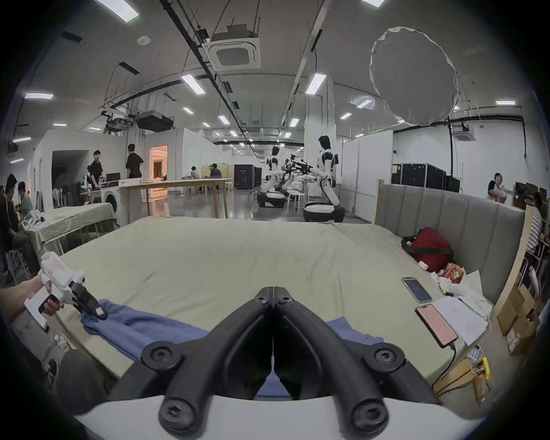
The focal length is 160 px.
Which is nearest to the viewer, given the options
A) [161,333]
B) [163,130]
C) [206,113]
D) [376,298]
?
[161,333]

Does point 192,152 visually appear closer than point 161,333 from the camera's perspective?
No

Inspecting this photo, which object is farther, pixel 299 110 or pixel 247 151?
pixel 247 151

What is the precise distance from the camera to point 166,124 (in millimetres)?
5128

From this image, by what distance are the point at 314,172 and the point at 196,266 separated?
2.24 metres

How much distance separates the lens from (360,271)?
537 mm

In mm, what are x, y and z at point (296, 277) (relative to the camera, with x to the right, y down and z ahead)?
(70, 188, 509)

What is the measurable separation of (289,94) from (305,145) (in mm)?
2631

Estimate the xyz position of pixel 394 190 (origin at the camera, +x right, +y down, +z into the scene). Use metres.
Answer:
(0.828, -0.207, 0.920)

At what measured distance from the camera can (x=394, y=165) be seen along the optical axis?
3675 mm

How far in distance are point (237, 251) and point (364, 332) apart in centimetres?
56.0

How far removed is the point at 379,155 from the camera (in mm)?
2394

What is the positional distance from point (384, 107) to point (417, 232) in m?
8.42

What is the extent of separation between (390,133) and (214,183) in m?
2.87

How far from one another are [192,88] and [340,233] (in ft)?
16.71

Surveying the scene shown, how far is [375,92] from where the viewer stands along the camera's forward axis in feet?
15.18

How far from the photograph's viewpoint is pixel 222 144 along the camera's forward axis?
7394mm

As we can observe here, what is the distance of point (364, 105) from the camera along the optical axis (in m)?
5.61

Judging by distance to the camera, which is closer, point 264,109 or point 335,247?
point 335,247

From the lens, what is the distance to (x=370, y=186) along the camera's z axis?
107.78 inches

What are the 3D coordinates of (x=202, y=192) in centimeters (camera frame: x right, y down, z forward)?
(-316.5, -119.6, 660.6)

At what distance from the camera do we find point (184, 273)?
47.9cm

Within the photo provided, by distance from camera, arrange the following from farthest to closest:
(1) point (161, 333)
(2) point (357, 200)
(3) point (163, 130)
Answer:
1. (3) point (163, 130)
2. (2) point (357, 200)
3. (1) point (161, 333)
